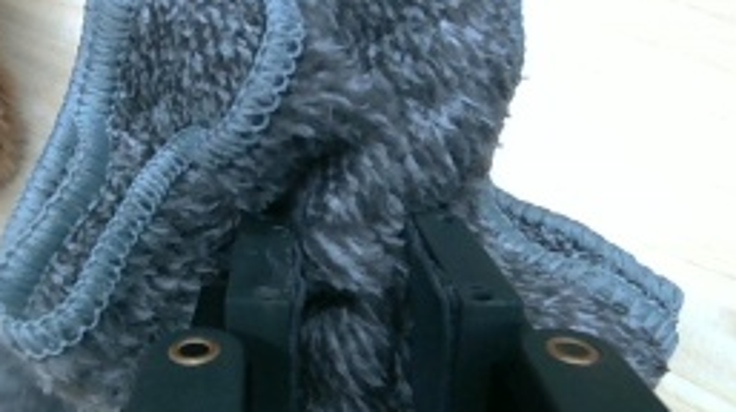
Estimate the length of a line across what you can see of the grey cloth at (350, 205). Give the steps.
Real size ≈ 12.1 cm
Opposite edges: (69, 92), (674, 337)
Apparent size = √((674 − 69)² + (337 − 92)²) = 653 px
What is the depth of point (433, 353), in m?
0.08
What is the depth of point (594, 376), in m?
0.07
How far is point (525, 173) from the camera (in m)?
0.17
